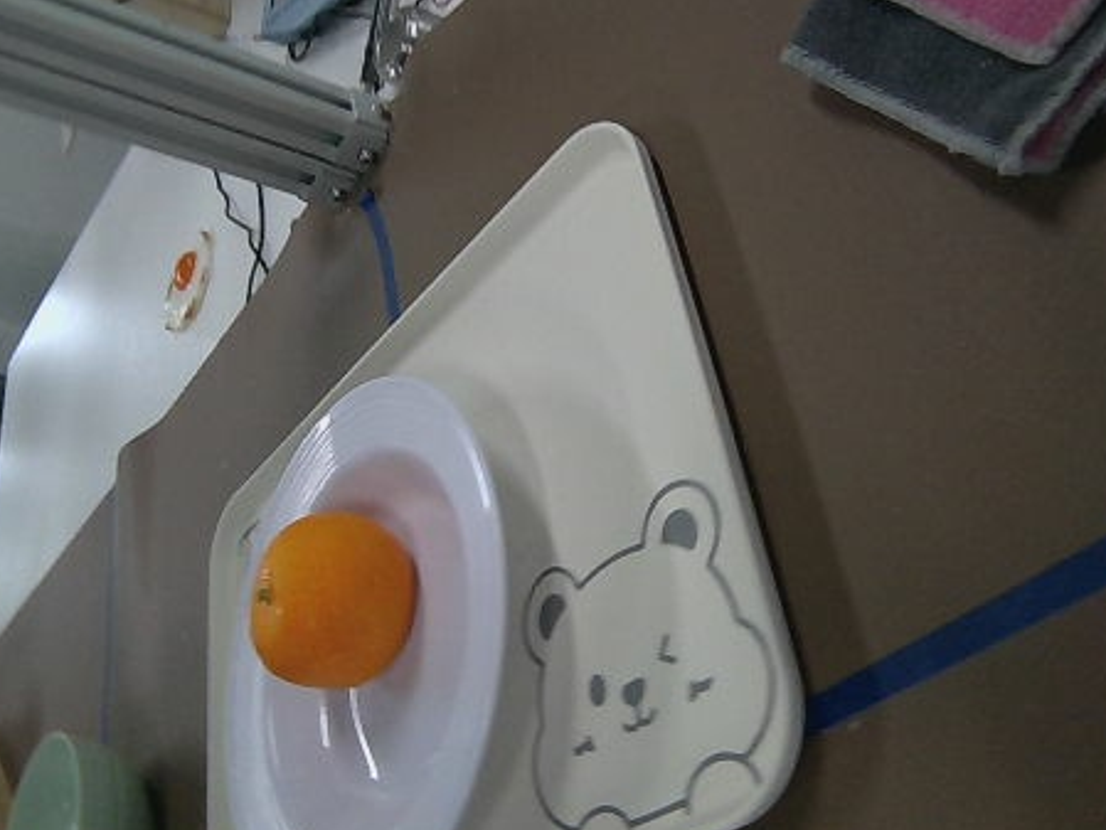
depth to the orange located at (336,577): 47.9cm
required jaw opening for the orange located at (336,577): 6.8cm
